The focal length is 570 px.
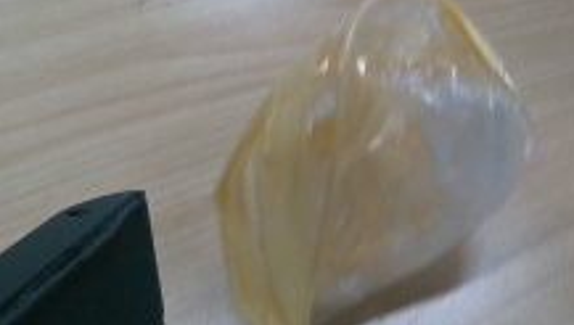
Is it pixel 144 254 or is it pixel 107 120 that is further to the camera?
pixel 107 120

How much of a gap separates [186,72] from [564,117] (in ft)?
0.38

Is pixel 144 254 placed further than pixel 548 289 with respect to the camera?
No

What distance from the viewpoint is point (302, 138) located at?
0.408 ft

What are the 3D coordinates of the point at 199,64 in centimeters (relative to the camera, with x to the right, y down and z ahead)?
(-2.5, -2.9, 18.6)

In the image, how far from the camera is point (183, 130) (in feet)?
0.57

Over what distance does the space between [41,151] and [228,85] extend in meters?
0.06

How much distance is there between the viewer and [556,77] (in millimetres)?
176

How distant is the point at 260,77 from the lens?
0.18 metres

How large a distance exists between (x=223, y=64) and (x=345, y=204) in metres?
0.08

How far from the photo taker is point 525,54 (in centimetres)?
18.2

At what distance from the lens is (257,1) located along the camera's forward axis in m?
0.20

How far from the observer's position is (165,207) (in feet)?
0.52

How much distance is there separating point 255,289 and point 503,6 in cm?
13.4

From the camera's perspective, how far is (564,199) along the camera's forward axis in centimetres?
15.2

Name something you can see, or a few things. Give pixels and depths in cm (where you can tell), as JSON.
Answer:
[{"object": "crumpled yellowish wrapper", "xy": [371, 157]}, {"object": "tabletop", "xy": [27, 38], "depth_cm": 19.5}]

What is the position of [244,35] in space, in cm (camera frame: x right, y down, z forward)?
(-1.2, -4.0, 19.2)

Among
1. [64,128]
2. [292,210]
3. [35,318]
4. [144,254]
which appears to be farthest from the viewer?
[64,128]
